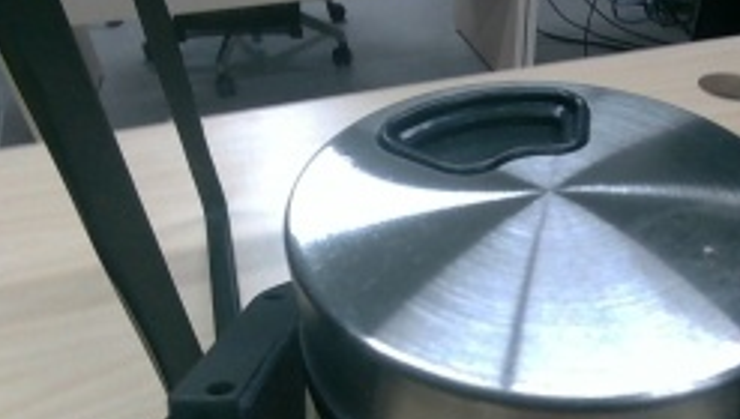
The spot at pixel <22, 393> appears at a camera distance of 11.3 inches.
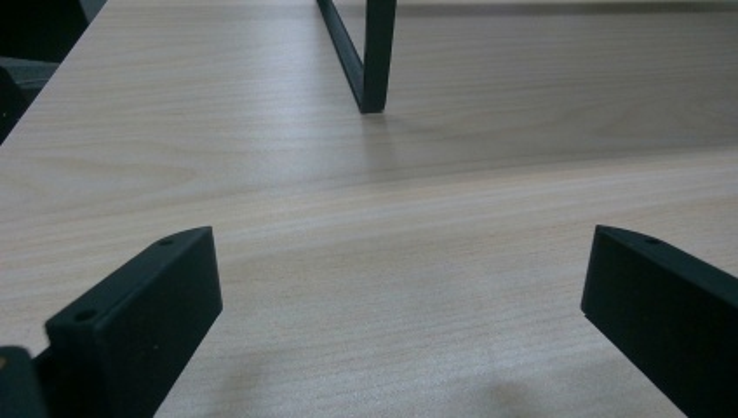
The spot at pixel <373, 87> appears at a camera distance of 8.6 inches.
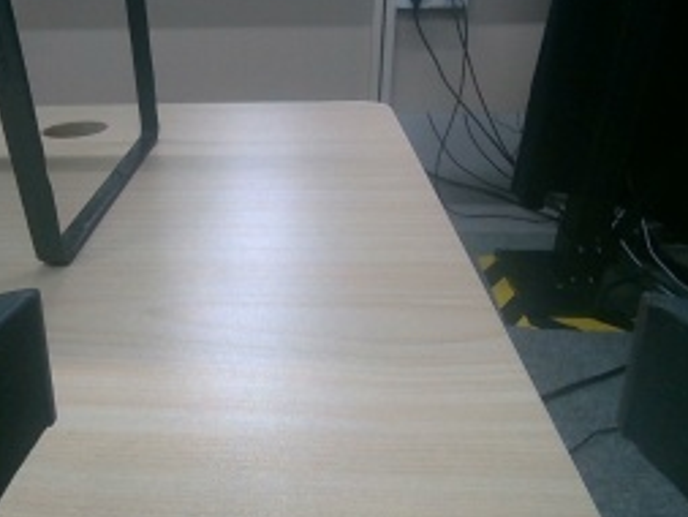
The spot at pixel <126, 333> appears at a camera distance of 9.4 inches.
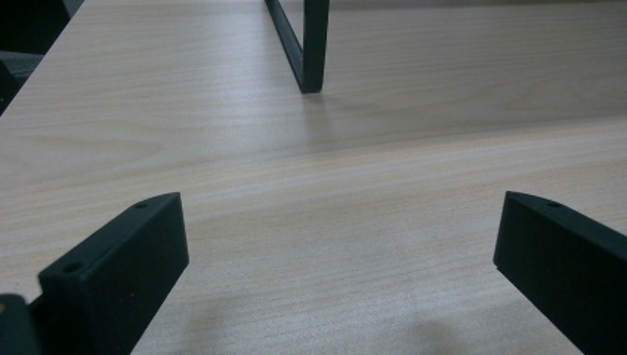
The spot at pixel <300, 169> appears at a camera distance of 6.7 inches.
